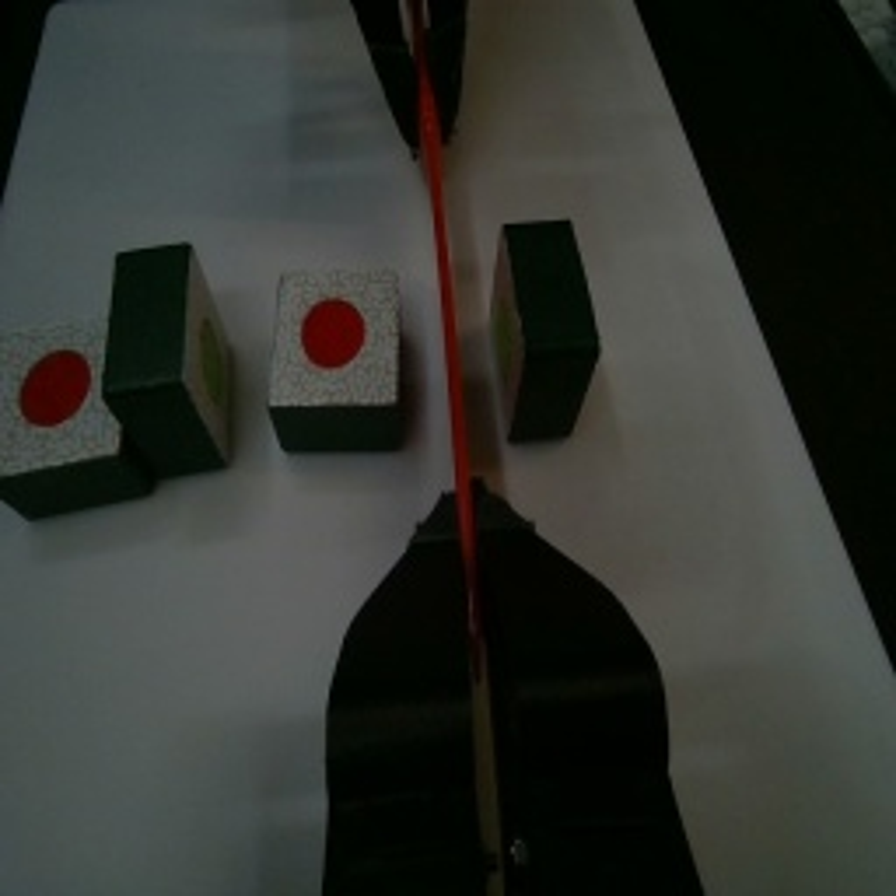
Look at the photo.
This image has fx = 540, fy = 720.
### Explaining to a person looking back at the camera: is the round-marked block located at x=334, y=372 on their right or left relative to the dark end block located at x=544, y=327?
Right.

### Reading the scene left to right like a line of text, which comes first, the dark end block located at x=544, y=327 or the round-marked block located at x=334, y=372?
The round-marked block.

